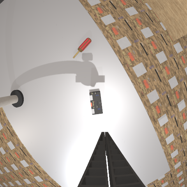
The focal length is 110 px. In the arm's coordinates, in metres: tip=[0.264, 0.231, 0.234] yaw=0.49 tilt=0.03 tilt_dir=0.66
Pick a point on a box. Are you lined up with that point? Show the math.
Box: at (96, 102)
Spot straight below the gripper: (99, 102)
Gap right in the image ≈ -0.013 m
Gap up in the image ≈ -0.002 m
Image right, in the arm's axes = (cos(yaw), sin(yaw)) = (cos(0.49), sin(0.49)) = (0.882, 0.471)
Image up, in the arm's axes = (-sin(yaw), cos(yaw)) = (-0.471, 0.882)
Move = gap right × image right + gap up × image up = -0.013 × (0.882, 0.471) + (-0.002) × (-0.471, 0.882) = (-0.011, -0.008) m
Goal = tip + move = (0.264, 0.231) + (-0.011, -0.008) = (0.253, 0.223) m
Distance to move = √((-0.011)² + (-0.008)²) = 0.014 m
Lined up (within 0.02 m)? 0.014 < 0.02, so yes
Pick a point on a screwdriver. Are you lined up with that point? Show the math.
Screwdriver: at (83, 46)
Spot straight below the gripper: (99, 102)
Gap right in the image ≈ -0.069 m
Gap up in the image ≈ 0.233 m
Image right, in the arm's axes = (cos(yaw), sin(yaw)) = (cos(0.49), sin(0.49)) = (0.882, 0.471)
Image up, in the arm's axes = (-sin(yaw), cos(yaw)) = (-0.471, 0.882)
Move = gap right × image right + gap up × image up = -0.069 × (0.882, 0.471) + 0.233 × (-0.471, 0.882) = (-0.171, 0.173) m
Goal = tip + move = (0.264, 0.231) + (-0.171, 0.173) = (0.093, 0.404) m
Distance to move = √((-0.171)² + 0.173²) = 0.243 m
Lined up (within 0.02 m)? 0.243 ≥ 0.02, so no
